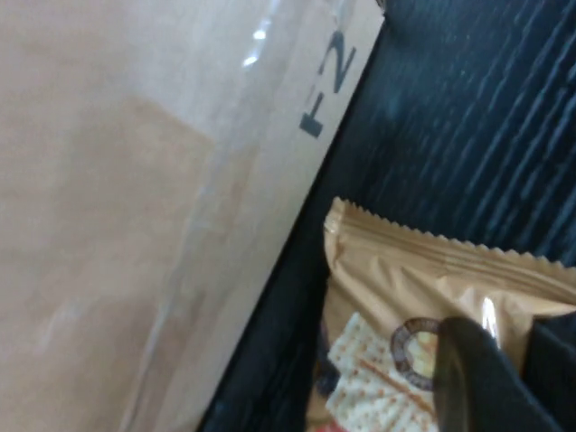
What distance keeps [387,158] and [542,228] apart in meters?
0.04

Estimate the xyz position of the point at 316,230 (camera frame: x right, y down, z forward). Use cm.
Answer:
(0.7, 0.3, 13.3)

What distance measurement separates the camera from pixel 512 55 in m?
0.12

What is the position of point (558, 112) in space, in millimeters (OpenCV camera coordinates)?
(57, -22, 117)

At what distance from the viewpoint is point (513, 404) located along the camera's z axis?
0.261 ft

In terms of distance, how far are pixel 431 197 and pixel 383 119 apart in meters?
0.02

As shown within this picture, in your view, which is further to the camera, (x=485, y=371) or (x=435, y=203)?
(x=435, y=203)

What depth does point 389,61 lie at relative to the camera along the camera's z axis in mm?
129

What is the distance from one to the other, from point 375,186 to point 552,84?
0.139ft

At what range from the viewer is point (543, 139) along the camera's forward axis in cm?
11.7

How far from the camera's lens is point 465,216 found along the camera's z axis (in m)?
0.12

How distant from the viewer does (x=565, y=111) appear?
0.12 m

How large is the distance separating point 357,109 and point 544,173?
43mm

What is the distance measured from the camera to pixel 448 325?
0.11m

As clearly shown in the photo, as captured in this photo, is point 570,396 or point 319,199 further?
point 319,199

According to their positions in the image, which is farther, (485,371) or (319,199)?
(319,199)

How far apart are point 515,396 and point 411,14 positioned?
0.09 m

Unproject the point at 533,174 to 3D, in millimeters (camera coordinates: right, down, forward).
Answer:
(52, -9, 117)

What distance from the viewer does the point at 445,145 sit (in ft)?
0.41

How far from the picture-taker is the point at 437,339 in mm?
111
